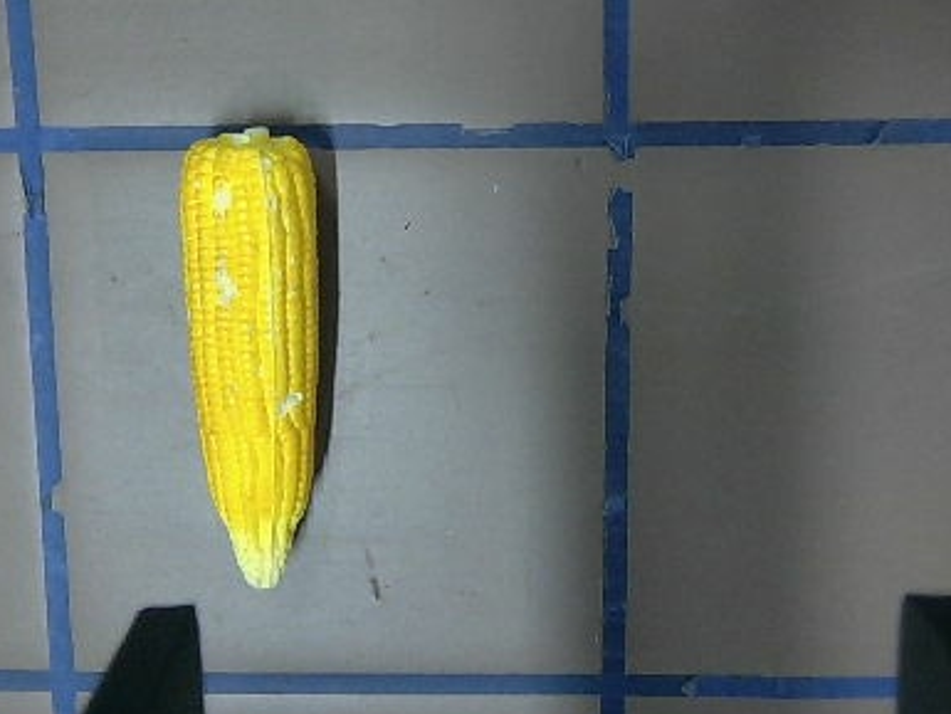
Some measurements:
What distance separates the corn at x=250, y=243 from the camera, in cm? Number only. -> 42.2
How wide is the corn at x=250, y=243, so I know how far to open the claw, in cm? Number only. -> 4.8
